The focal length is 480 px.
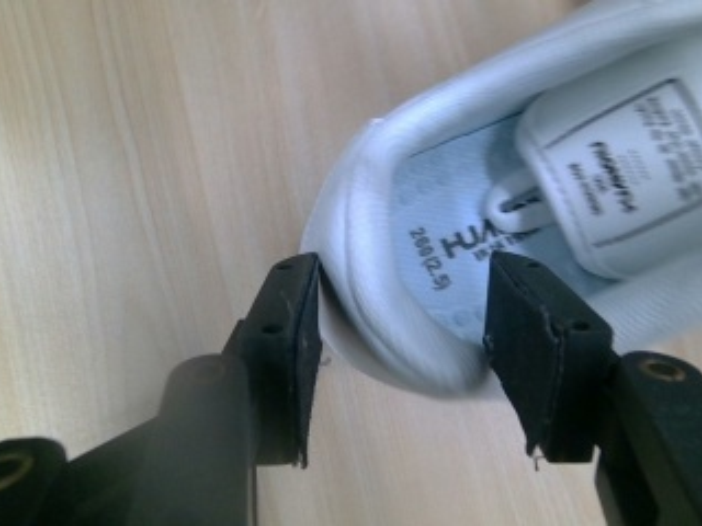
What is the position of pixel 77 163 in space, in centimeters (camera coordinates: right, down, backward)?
(-10.6, -3.9, -18.5)

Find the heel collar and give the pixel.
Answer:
(369, 318)

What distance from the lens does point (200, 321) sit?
7.32 inches

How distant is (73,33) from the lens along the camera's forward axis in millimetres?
187

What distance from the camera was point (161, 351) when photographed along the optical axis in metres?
0.18

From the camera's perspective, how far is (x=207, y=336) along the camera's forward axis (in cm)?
18.6

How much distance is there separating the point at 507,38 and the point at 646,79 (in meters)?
0.08

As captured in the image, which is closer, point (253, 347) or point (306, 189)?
point (253, 347)

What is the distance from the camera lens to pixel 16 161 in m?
0.18

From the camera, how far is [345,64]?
19.5 cm

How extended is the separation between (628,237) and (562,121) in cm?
4.2

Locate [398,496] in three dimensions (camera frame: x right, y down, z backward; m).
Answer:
(0.019, 0.093, -0.188)

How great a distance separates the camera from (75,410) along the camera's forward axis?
0.18 metres

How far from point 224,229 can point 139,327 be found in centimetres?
5.0

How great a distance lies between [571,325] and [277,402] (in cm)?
4.8

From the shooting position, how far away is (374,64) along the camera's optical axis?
0.20 metres

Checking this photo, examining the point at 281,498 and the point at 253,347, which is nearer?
the point at 253,347

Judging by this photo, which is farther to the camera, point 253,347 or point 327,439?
point 327,439
